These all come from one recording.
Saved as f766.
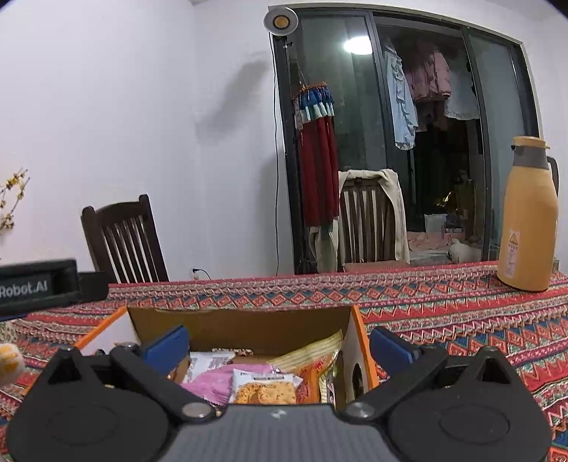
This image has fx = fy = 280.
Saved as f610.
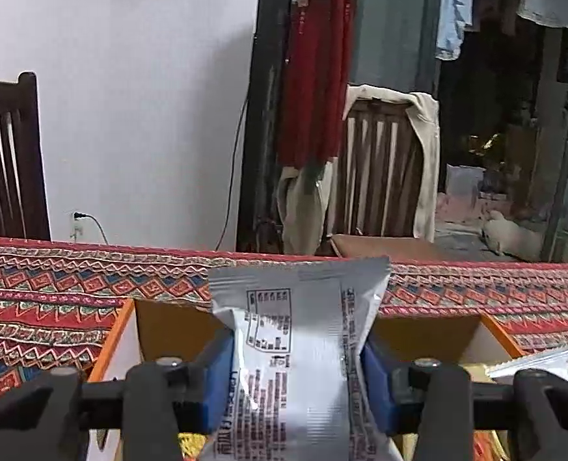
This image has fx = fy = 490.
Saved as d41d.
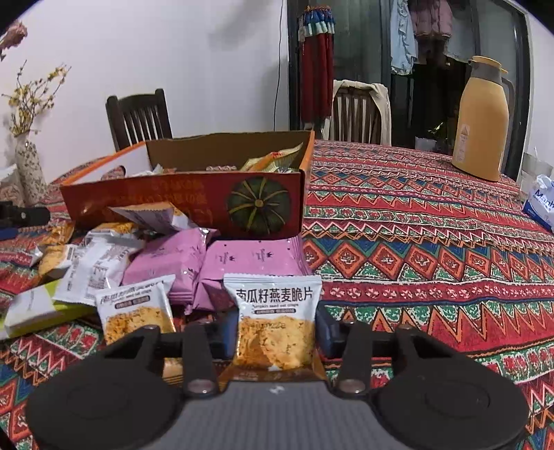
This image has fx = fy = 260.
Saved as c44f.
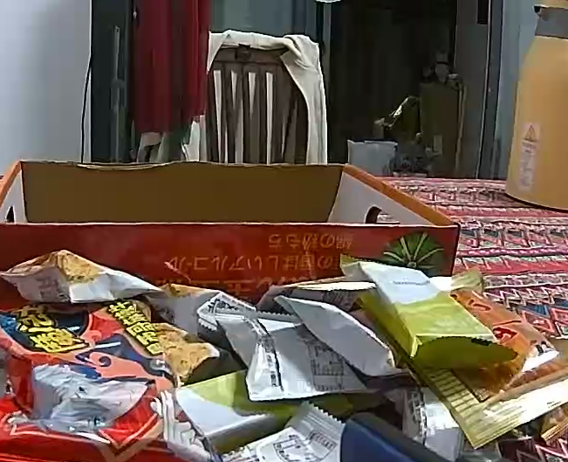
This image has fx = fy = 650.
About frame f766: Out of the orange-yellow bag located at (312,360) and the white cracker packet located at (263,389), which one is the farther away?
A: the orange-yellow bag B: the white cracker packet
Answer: A
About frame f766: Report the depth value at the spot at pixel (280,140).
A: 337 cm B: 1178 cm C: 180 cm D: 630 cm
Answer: C
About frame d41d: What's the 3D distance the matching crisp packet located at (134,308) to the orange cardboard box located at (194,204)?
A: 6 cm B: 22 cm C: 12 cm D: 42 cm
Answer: C
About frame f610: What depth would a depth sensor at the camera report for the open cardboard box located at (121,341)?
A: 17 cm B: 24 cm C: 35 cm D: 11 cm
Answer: C
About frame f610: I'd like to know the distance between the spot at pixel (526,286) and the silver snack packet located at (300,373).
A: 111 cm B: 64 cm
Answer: B
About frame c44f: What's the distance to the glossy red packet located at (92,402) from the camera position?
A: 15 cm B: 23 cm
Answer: B
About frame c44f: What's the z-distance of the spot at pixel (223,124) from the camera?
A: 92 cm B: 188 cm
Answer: B
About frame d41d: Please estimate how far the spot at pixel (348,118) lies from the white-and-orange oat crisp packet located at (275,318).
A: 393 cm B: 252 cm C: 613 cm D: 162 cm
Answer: D
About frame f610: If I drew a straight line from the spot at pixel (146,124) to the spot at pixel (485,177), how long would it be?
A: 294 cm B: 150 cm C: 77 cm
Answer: A
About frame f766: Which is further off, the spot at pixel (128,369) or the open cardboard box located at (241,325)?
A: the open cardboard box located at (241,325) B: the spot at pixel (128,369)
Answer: A
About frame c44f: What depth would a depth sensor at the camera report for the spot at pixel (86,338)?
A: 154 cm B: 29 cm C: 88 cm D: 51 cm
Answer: B
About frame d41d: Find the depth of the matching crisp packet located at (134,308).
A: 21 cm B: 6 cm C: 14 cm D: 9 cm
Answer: C
